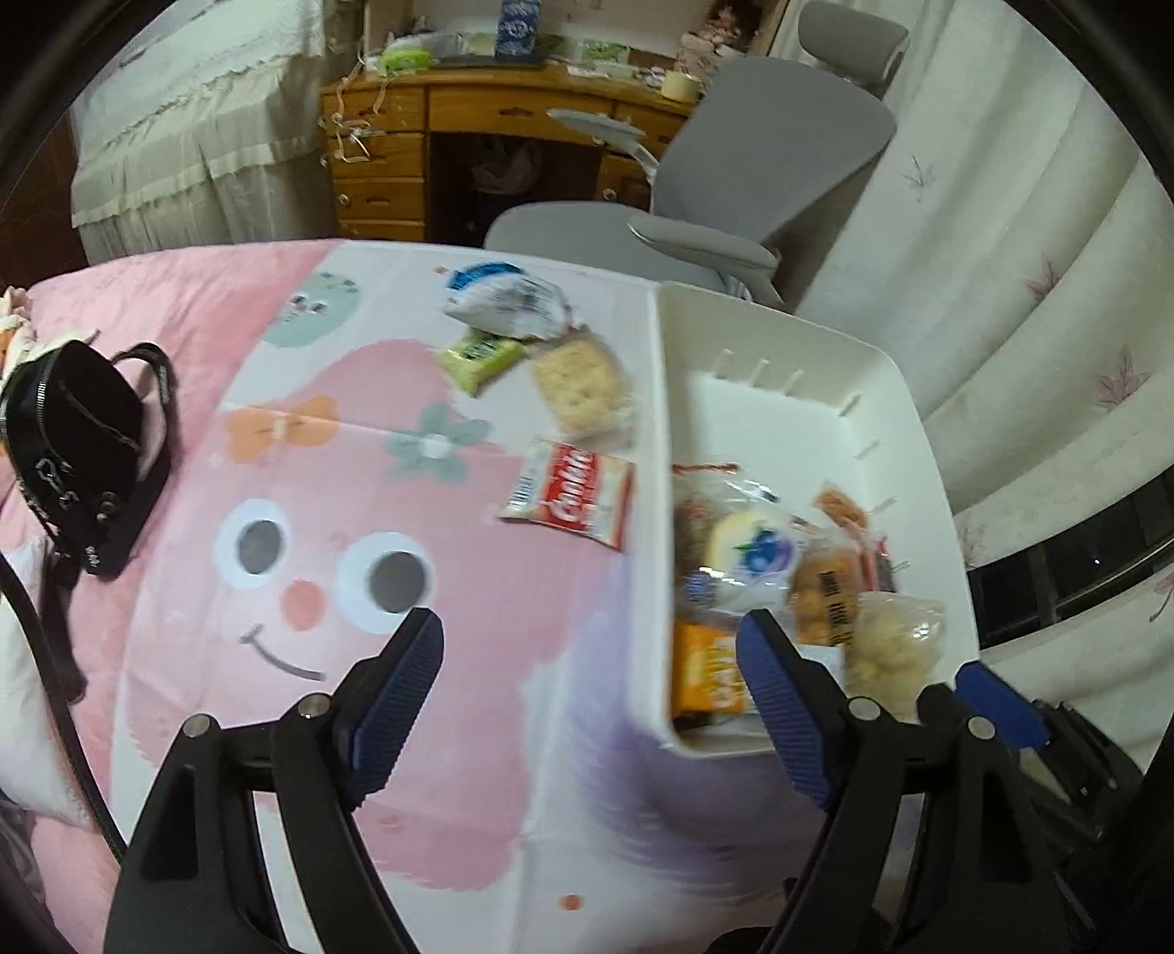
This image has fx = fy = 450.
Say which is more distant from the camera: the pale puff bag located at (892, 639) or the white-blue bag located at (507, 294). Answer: The white-blue bag is the more distant one.
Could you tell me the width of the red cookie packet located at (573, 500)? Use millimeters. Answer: Roughly 77 mm.
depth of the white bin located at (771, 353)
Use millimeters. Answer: Looks like 359 mm.
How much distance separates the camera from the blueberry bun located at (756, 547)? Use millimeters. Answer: Roughly 235 mm from the viewpoint.
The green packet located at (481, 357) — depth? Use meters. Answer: 0.340 m or so.
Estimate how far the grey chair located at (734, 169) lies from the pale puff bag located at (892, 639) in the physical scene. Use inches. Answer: About 31.5 in apart.
